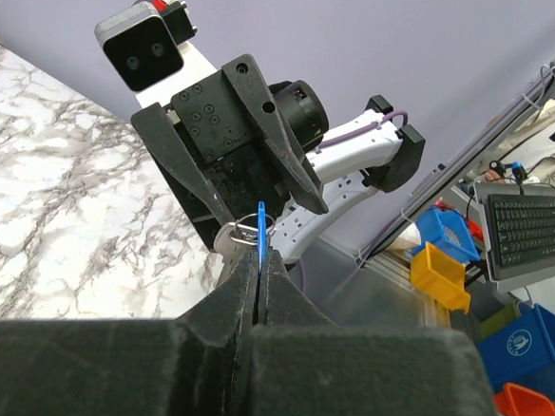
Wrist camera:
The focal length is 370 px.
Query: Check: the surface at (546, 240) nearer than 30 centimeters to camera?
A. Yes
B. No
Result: B.
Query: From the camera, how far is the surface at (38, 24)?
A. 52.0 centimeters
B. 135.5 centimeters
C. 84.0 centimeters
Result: C.
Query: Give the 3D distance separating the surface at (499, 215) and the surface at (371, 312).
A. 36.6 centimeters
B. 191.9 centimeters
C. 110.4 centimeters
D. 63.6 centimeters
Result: A.
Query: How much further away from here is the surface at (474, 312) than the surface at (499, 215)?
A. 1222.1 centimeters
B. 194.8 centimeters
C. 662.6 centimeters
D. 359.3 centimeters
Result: B.
